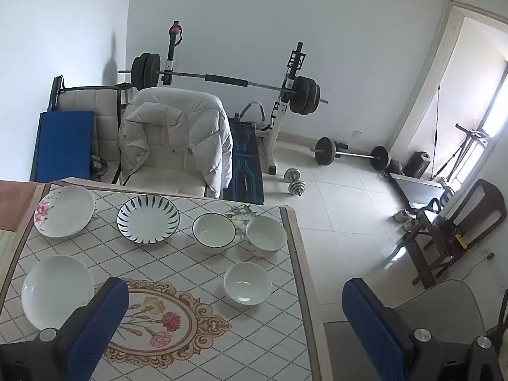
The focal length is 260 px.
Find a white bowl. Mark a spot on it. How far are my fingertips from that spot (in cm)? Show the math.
Where the fingertips would meet: at (237, 276), depth ≈ 12.9 cm
White bowl: at (247, 284), depth ≈ 63.6 cm
Ahead = object depth - fingertip depth = 63.6 - 12.9 = 50.7 cm
Right of the fingertips ≈ 3.2 cm
Down from the fingertips ≈ 16.5 cm
Distance = √(ahead² + right² + down²) = √(50.7² + 3.2² + 16.5²) = 53.4 cm
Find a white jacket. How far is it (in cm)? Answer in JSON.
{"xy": [194, 119], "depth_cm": 116.3}
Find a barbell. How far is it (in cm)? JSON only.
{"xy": [325, 151], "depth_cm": 236.8}
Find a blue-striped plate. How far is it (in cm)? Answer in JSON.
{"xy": [148, 218], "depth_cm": 72.0}
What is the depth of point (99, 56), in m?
1.45
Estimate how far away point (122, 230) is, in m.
0.66
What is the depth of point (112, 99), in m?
1.12
